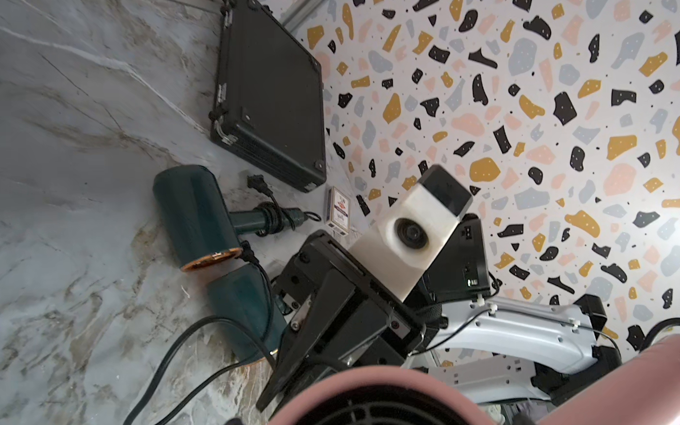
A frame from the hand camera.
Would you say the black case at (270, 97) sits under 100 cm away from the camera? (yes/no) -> Yes.
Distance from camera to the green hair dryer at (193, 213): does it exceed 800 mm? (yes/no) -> No.
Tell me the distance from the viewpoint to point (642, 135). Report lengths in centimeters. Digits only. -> 57.1
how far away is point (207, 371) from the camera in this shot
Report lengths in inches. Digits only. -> 16.5
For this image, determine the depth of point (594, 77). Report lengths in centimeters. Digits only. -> 58.9
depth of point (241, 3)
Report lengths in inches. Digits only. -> 24.2
